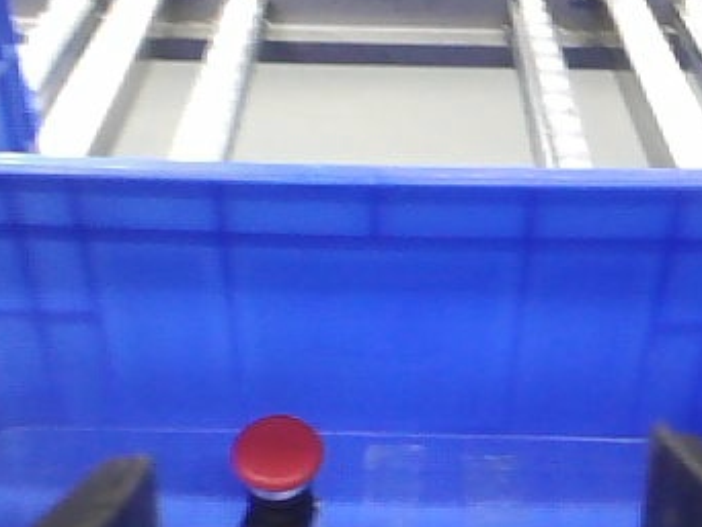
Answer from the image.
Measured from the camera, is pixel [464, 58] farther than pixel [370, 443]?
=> yep
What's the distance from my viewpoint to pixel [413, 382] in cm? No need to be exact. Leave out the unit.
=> 51
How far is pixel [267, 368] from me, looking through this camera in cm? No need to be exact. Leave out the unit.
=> 51
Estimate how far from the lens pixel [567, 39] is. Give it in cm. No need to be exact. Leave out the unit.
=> 108
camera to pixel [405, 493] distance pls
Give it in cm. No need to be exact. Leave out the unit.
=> 50
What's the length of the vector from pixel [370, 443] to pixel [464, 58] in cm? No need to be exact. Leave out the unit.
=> 66
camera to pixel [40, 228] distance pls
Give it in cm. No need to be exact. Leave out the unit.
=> 46
